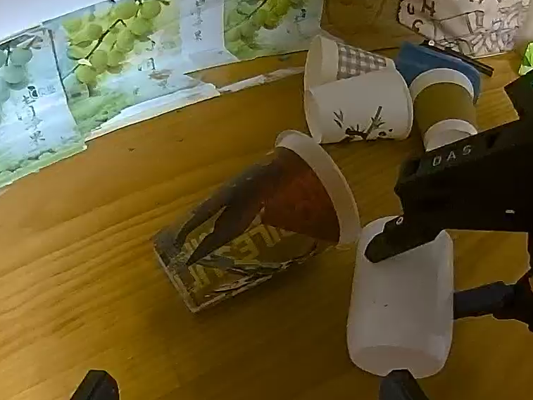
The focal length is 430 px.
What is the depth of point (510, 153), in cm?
14.1
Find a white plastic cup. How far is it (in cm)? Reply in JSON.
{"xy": [402, 303], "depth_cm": 22.6}
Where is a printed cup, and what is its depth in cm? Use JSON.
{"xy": [288, 208], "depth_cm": 24.3}
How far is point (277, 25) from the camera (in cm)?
50.9
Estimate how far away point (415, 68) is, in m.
0.385
